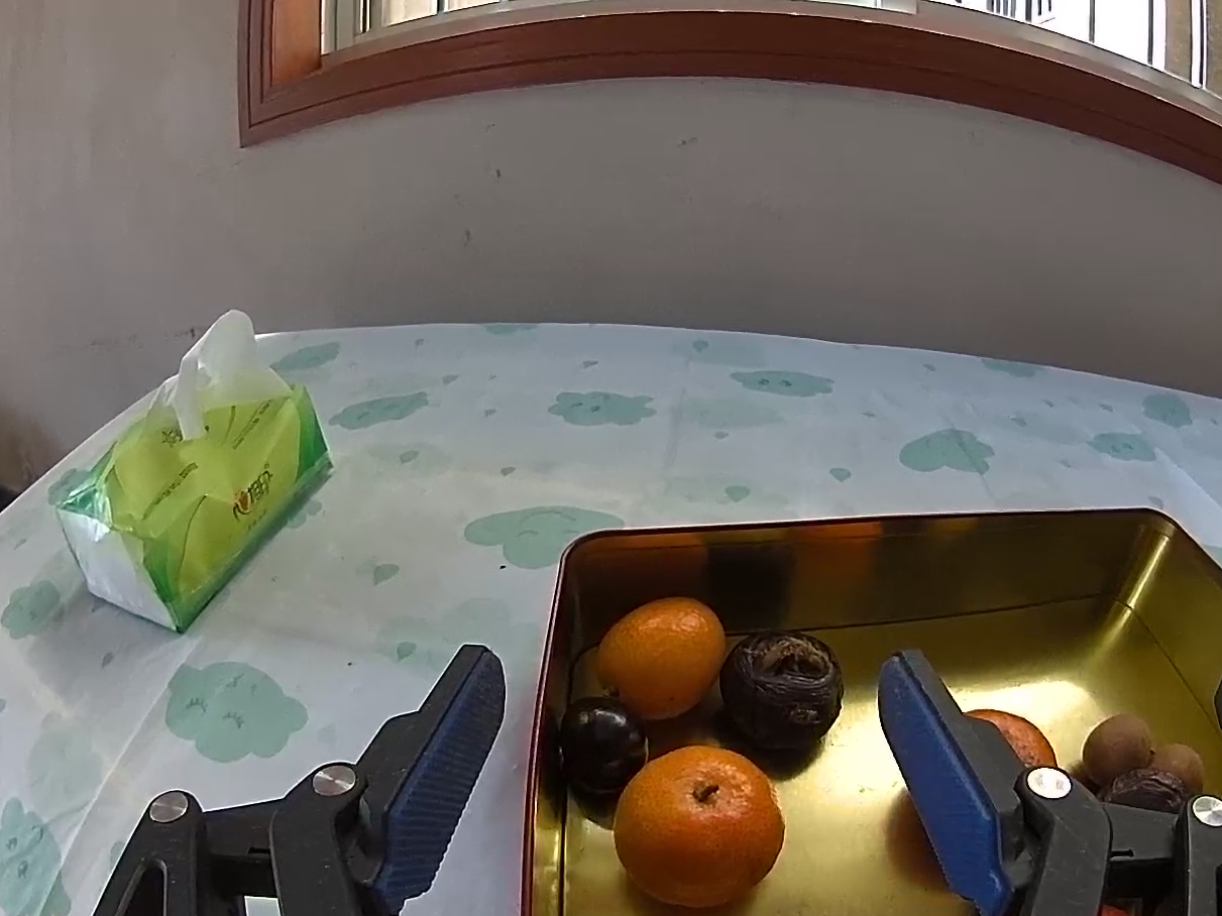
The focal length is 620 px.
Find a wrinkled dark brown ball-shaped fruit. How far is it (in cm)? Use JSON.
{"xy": [781, 688], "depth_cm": 16.9}
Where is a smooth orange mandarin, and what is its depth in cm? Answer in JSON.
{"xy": [699, 824], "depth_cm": 12.3}
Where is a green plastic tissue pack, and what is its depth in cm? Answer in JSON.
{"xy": [198, 478], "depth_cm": 20.8}
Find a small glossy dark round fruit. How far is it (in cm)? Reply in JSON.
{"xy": [601, 748], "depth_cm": 15.4}
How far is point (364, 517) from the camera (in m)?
0.272
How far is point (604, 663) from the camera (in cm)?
17.3
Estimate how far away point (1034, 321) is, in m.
0.549
